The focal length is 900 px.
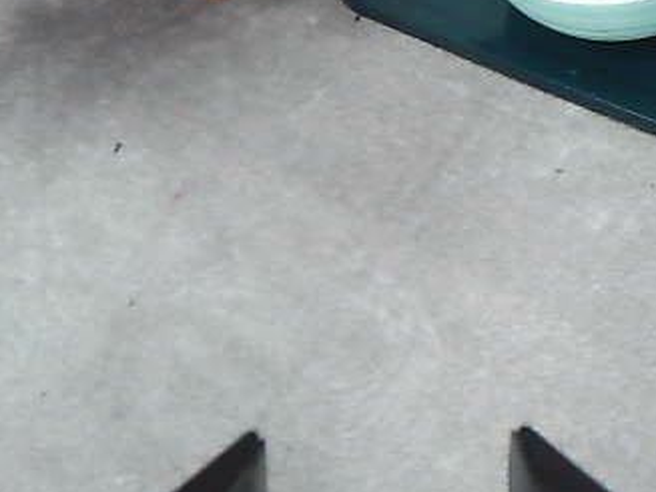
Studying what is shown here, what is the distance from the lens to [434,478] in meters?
0.308

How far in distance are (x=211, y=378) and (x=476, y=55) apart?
0.543 feet

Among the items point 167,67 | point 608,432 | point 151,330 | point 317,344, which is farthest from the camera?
point 167,67

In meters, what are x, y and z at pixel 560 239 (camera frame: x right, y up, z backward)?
(0.085, 0.002, -0.325)

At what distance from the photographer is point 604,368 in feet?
0.992

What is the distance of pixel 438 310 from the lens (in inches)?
12.99

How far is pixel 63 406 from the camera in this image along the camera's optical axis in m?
0.368

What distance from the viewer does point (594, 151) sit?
1.095ft

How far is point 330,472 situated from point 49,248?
0.546ft

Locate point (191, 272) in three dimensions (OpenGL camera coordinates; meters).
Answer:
(-0.055, -0.011, -0.372)

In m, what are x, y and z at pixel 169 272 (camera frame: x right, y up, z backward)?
(-0.065, -0.011, -0.376)

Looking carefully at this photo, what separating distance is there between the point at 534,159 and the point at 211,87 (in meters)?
0.151

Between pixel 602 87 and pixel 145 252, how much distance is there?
0.196 meters

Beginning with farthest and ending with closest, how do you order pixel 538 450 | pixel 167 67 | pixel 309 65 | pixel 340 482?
pixel 167 67 > pixel 309 65 > pixel 340 482 > pixel 538 450

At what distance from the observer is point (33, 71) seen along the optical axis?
1.466 ft

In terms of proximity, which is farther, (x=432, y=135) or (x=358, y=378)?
(x=432, y=135)

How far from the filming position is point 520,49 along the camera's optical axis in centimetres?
35.7

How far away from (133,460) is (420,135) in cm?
16.8

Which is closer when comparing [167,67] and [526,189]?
[526,189]

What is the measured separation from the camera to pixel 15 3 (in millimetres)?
470

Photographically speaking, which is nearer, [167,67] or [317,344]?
[317,344]

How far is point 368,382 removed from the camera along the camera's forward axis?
1.077ft

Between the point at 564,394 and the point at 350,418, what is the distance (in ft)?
0.251
